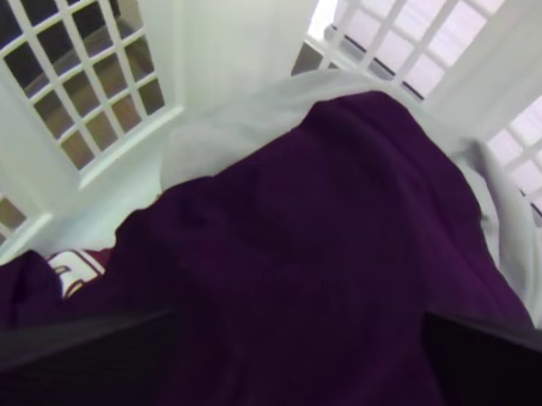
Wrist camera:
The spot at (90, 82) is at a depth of 22.6 cm.
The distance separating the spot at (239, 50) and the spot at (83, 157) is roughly 12.7 cm.
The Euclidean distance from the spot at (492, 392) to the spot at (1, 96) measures 23.6 cm.
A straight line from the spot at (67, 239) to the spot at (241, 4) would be 20.0 cm long.
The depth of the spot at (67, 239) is 27.4 cm.
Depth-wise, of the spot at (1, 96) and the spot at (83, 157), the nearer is the spot at (1, 96).
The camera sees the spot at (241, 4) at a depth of 22.7 cm.
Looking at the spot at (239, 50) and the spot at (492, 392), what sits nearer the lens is the spot at (492, 392).
